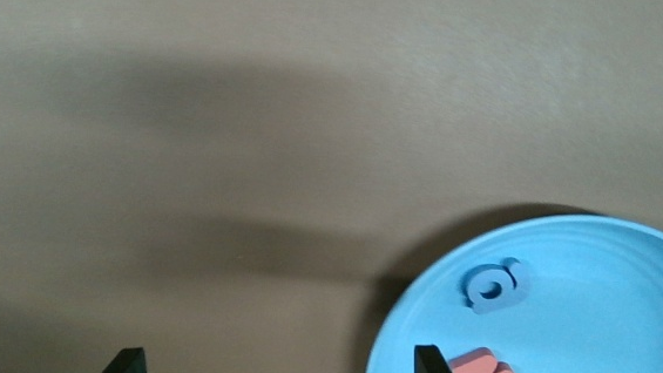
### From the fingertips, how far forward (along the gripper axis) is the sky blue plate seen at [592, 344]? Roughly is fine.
8cm

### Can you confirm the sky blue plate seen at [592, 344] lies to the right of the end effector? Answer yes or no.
Yes

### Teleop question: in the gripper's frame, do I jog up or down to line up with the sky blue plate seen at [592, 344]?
Down

